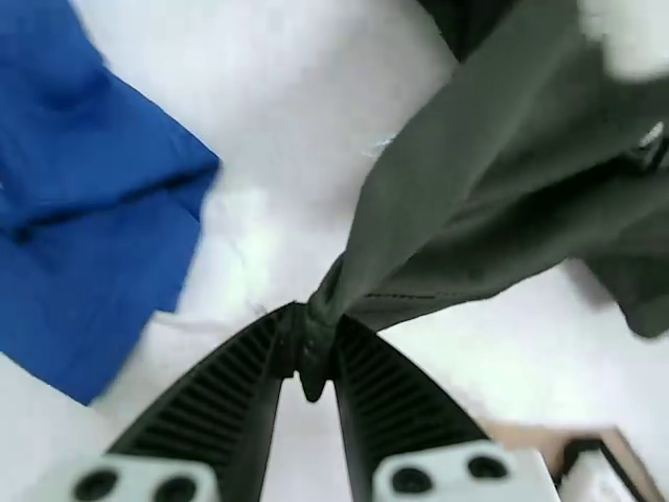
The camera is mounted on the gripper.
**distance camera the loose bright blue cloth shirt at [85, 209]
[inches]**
Looks like 7.6 inches.

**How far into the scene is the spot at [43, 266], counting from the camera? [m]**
I'd say 0.201 meters.

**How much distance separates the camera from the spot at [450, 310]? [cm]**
Approximately 21.9 centimeters.

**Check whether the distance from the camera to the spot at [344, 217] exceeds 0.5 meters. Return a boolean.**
False

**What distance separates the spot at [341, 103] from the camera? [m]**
0.204 meters.

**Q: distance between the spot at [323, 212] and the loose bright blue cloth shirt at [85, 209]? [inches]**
Roughly 3.9 inches in a straight line.

